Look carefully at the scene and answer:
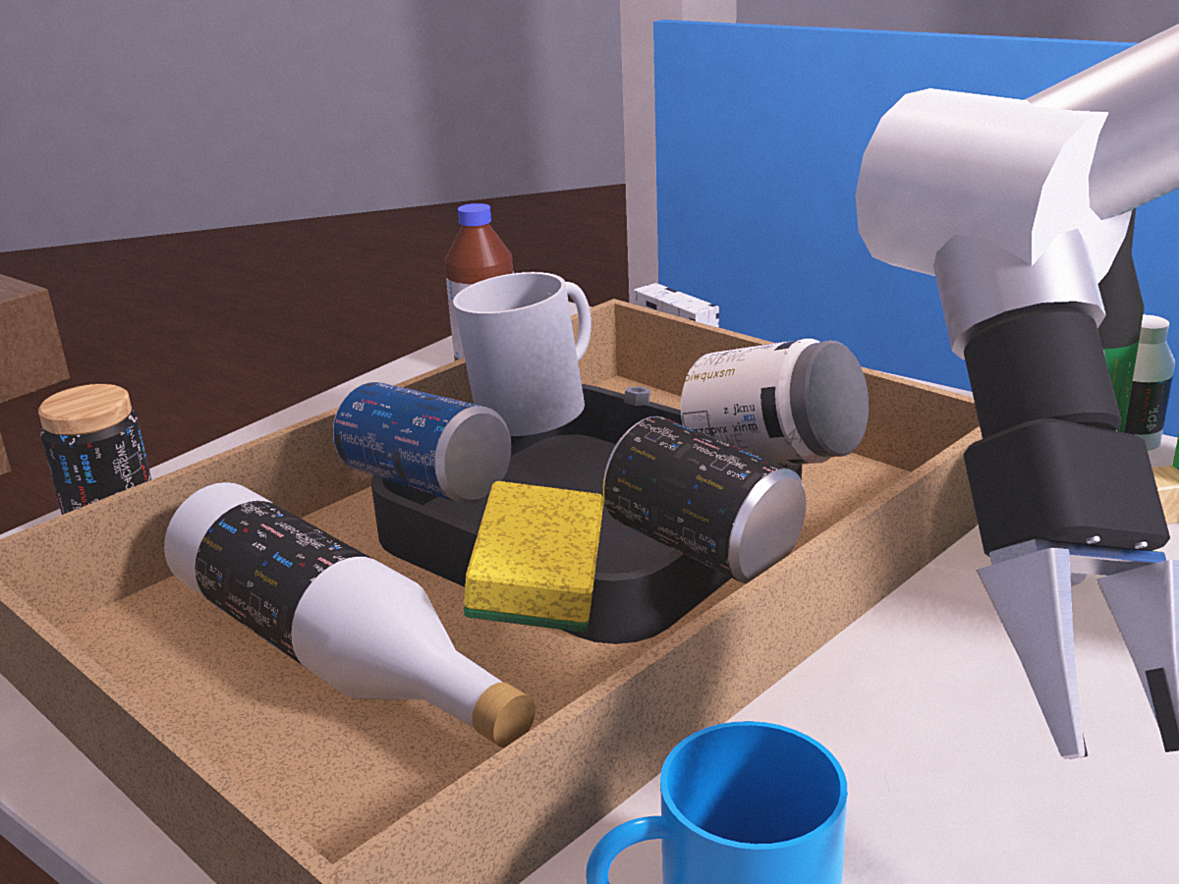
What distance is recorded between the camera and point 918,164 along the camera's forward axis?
1.773 ft

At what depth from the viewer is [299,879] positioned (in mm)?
516

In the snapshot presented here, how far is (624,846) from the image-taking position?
20.68 inches

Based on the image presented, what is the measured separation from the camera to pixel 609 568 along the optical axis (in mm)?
838

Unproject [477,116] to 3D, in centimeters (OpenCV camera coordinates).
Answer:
(-38.4, -112.1, 418.3)

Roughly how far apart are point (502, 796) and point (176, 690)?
274mm

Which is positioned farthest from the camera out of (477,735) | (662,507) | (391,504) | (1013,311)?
(391,504)

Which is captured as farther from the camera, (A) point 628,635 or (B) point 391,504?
(B) point 391,504

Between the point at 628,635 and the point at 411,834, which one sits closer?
the point at 411,834

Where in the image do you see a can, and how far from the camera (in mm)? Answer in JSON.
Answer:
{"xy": [704, 498], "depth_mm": 717}

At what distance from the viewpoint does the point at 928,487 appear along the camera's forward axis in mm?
803

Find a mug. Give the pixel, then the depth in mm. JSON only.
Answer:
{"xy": [525, 349], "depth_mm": 894}

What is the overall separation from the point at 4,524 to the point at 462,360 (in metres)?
1.64

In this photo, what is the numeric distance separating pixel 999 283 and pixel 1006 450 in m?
0.07

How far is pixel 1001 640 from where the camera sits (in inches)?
29.63

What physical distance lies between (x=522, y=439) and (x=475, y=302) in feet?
0.41

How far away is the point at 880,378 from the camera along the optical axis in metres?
0.94

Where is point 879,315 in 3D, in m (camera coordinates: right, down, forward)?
(0.333, -0.145, 1.396)

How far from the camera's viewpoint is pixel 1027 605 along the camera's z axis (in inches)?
18.46
